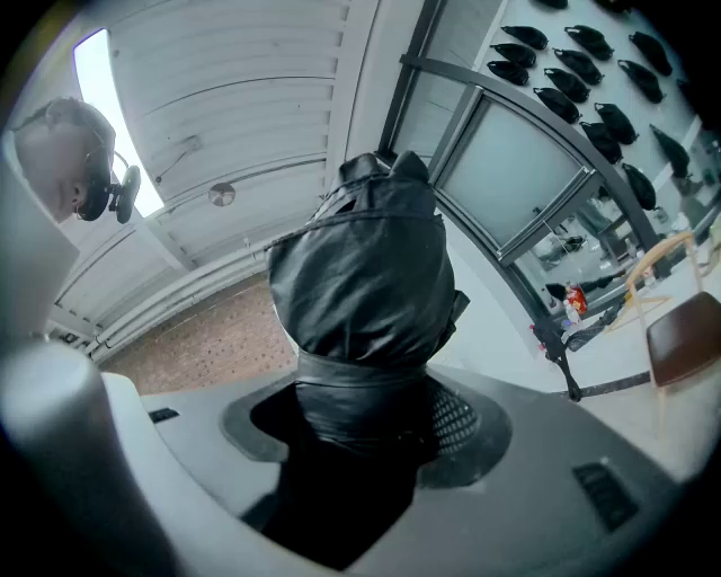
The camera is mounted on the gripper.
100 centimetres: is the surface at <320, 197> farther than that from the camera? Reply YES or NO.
YES.
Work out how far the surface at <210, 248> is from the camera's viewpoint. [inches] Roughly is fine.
Roughly 64 inches.
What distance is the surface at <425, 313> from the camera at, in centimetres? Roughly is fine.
Roughly 7 centimetres.
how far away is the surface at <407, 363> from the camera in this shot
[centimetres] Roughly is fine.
Roughly 8 centimetres.
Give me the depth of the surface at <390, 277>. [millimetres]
Roughly 69 millimetres.
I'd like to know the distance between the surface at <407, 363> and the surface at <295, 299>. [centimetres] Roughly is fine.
Roughly 6 centimetres.
